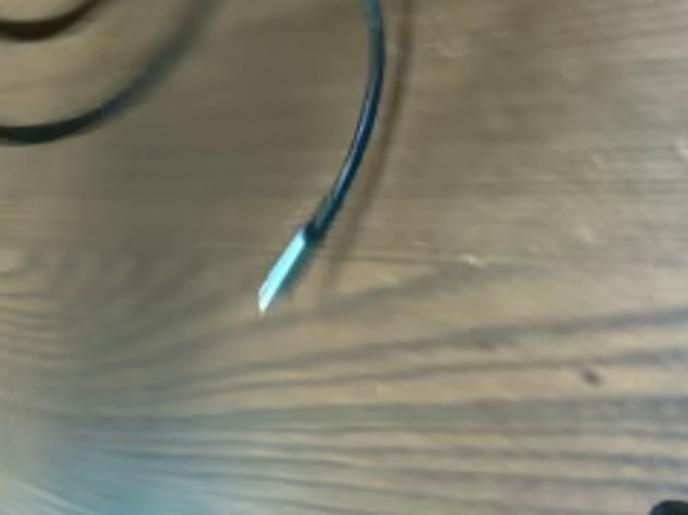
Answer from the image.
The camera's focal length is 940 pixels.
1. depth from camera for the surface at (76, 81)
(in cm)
approximately 43.4 cm
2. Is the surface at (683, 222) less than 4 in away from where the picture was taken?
no
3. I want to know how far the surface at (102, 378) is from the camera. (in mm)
approximately 425 mm
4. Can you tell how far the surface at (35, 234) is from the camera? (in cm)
approximately 46.4 cm
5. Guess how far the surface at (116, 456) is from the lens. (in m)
approximately 0.420 m
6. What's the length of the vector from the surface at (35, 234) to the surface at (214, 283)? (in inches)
approximately 5.6 in
